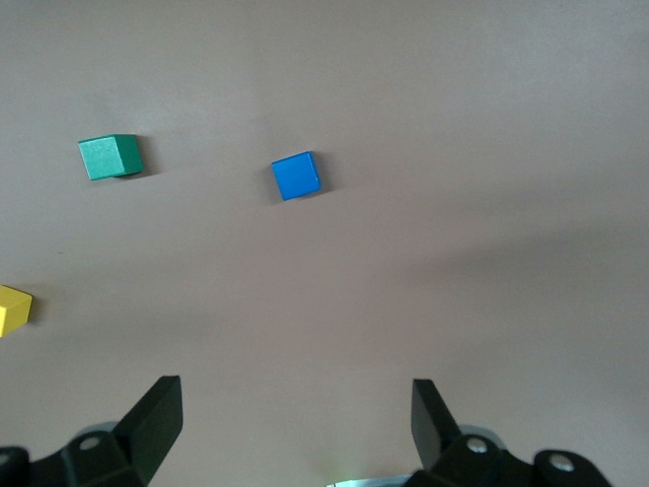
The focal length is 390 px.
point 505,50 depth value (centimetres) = 49.2
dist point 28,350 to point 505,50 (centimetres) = 82.2
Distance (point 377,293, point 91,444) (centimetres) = 49.7
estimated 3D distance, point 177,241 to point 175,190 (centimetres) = 7.5
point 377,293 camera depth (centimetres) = 58.0
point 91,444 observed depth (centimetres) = 10.3
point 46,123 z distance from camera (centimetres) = 52.7
